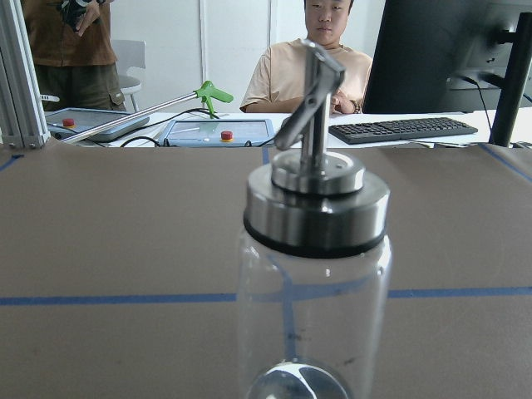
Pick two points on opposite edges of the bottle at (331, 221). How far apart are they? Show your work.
Actual size: about 4.9 cm
Endpoints: (244, 218), (385, 223)
Size in the image = sqrt((385 - 244)^2 + (223 - 218)^2) = 141 px
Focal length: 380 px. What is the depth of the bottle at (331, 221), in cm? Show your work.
Depth = focal length * actual size / size in the image = 380 * 4.9 / 141 = 13.2 cm
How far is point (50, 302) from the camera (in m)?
0.318
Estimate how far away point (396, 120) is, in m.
1.222
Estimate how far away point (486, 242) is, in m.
0.420
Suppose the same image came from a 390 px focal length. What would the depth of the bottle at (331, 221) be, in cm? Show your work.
Depth = focal length * actual size / size in the image = 390 * 4.9 / 141 = 13.6 cm
